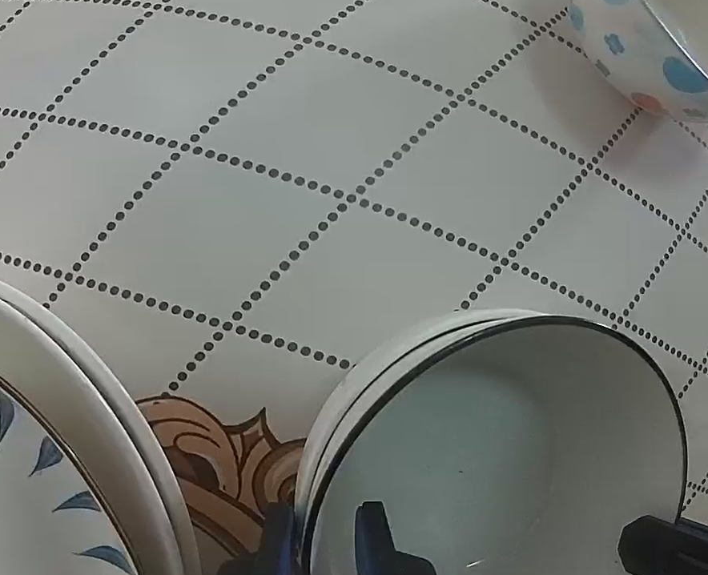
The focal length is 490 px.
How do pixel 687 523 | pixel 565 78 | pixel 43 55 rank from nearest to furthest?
1. pixel 687 523
2. pixel 43 55
3. pixel 565 78

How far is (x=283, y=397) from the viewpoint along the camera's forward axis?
0.17 metres

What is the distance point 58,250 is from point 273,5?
0.401 feet

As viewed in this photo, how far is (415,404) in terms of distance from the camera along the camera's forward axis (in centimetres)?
14.0

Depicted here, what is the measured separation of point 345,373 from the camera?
0.17 m

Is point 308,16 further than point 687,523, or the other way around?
point 308,16

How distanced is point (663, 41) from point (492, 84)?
0.07 m

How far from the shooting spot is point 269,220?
0.545 feet

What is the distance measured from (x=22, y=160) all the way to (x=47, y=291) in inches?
2.10

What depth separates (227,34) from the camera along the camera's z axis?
6.51 inches

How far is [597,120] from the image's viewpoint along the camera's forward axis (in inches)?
7.45

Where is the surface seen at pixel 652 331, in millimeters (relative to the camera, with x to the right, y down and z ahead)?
(134, 13, 191)

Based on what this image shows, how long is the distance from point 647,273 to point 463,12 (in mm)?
135

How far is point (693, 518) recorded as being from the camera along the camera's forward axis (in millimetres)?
196

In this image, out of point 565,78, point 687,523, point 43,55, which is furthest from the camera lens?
point 565,78

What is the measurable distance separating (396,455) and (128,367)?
0.315 feet

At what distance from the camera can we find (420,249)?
17.4 cm

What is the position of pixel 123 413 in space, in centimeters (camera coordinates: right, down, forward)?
(-6.3, 3.3, 12.1)

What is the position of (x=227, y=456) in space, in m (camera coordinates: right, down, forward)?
(-0.044, 0.059, 0.161)

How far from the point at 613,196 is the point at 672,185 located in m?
0.04

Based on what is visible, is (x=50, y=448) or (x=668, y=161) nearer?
(x=50, y=448)

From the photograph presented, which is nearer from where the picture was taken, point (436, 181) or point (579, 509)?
point (579, 509)

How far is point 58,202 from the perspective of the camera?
154 mm
